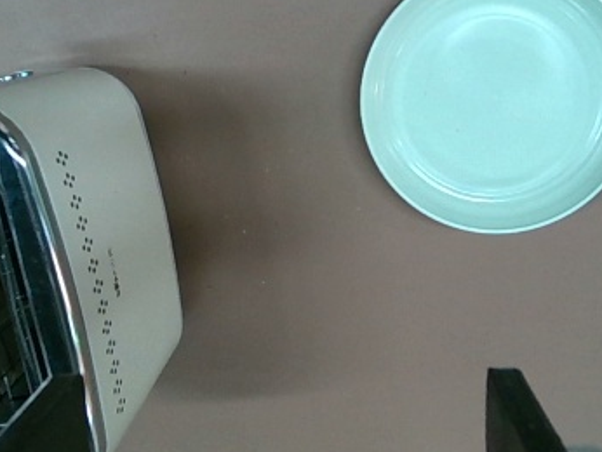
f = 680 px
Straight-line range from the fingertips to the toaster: 275 mm.
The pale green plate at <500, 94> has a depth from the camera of 498 mm.
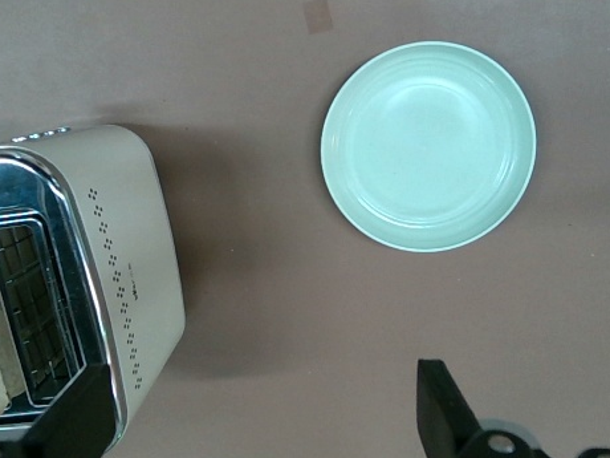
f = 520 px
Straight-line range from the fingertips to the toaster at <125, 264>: 276 mm.
